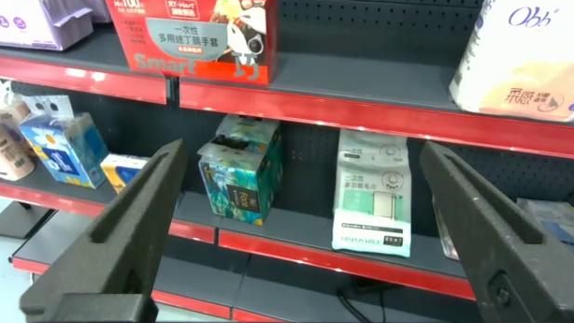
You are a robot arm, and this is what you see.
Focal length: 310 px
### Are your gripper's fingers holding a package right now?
No, there is nothing held between my gripper's fingers.

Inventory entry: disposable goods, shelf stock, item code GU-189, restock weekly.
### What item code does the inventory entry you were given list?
The inventory entry lists item code GU-189.

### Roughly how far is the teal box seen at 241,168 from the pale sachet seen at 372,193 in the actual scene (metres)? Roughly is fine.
~0.30 m

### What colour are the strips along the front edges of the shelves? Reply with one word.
Red

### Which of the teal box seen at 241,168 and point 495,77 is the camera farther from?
the teal box seen at 241,168

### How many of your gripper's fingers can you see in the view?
Two fingers

